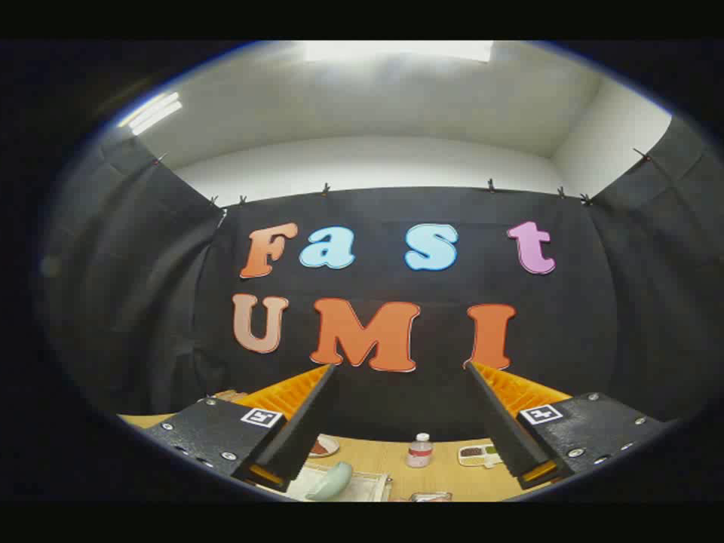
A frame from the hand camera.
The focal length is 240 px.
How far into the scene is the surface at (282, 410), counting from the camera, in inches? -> 3.4 inches.
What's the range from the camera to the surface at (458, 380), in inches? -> 24.2 inches.
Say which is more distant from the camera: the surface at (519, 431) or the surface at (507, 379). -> The surface at (507, 379).
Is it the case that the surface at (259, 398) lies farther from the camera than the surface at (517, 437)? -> Yes.
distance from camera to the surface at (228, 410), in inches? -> 2.9 inches.
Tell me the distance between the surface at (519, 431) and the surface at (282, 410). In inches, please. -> 3.9 inches.
